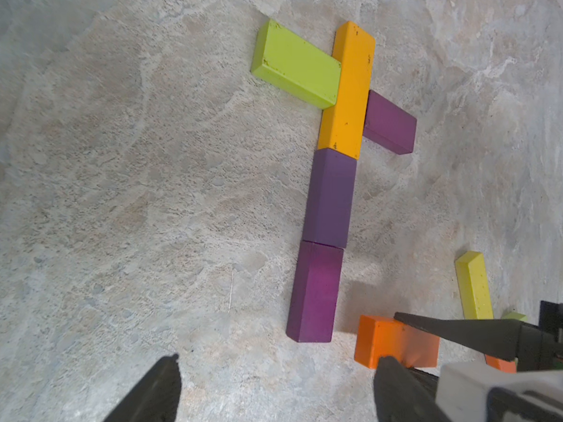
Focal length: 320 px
**To aim at the lime block at pixel (297, 63), must I shift up or down in what my camera sees?**
up

**What is the depth gap between the gripper fingertips and the magenta block at pixel (315, 292), along the approach direction only (inches)? Digits only.**
3.5

**How much left-right adjustment before the fingers are lined up with the magenta block at pixel (315, 292) (inches)? Digits only. Positive means right.**
+0.9

**State the lateral offset of the golden block at pixel (349, 91) with respect to the gripper tips. Use inches. Digits only. Use signs: + is right.**
+1.9

**gripper has to go left to reach the lime block at pixel (297, 63)?**
no

**Could you work out how far sideways the hand has to go to line up with the dark purple block at pixel (329, 196) (inches)? Digits only. Use signs: + is right.**
+1.3

**would 8.9 inches of forward travel leave the gripper short of the golden block at pixel (349, 91)**
no

**With 3 inches more along my pointing direction, would I still be short of the lime block at pixel (297, 63)?**
yes

